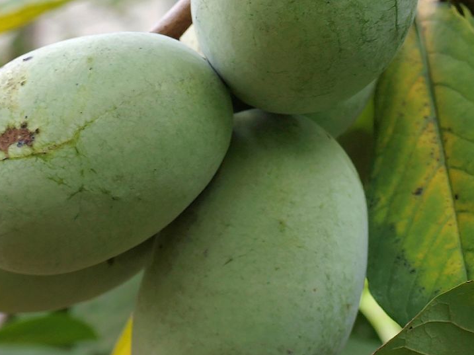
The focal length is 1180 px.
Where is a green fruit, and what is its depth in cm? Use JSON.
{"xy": [250, 286], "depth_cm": 34.1}
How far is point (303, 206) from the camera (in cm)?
35.0
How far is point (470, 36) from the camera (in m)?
0.39
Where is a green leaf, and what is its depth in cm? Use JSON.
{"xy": [449, 170], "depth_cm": 37.3}
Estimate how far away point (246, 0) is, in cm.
32.8
